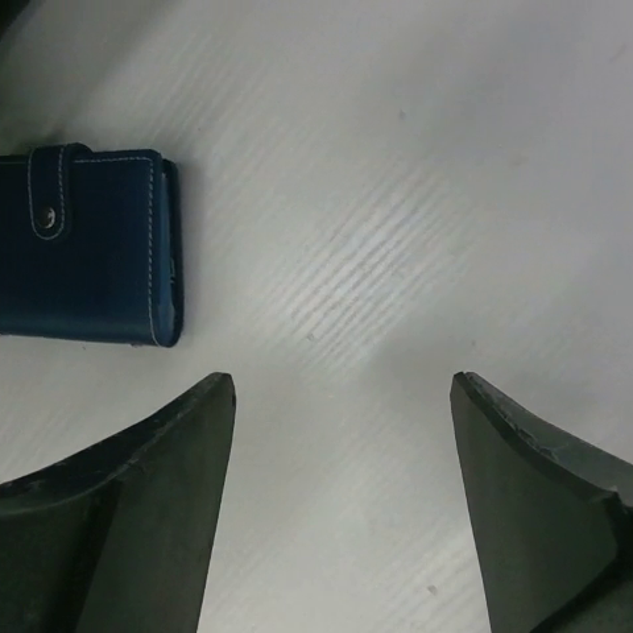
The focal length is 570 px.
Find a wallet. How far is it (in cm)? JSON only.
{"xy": [71, 244], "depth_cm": 22.5}
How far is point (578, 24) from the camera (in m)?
0.180
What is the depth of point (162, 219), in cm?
21.6
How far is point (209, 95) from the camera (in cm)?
22.1
